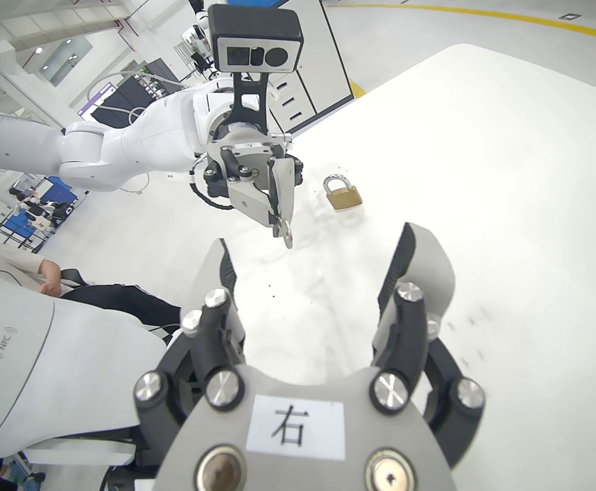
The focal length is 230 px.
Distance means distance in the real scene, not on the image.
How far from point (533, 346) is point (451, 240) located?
0.371 ft

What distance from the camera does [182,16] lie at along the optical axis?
13.709 feet

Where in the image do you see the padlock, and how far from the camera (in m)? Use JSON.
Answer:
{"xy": [345, 194], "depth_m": 0.321}

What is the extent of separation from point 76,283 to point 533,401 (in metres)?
1.395

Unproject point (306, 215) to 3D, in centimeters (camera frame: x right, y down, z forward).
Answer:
(2.0, -5.3, 38.6)

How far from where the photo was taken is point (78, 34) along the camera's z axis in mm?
3634

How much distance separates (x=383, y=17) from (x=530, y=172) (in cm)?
397.4

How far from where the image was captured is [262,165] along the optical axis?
21.0 cm

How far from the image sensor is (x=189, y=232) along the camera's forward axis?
1985mm

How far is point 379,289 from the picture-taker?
0.831 ft

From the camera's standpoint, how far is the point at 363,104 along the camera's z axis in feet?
1.563

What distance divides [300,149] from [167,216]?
233.0 centimetres

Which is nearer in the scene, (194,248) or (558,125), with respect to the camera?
(558,125)

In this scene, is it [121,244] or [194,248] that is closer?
[194,248]

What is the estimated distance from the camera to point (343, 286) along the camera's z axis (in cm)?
27.9

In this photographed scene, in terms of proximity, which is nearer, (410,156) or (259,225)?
(410,156)

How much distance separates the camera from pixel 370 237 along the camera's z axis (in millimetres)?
295

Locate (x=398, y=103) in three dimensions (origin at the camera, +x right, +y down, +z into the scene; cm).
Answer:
(19.7, -27.3, 41.5)
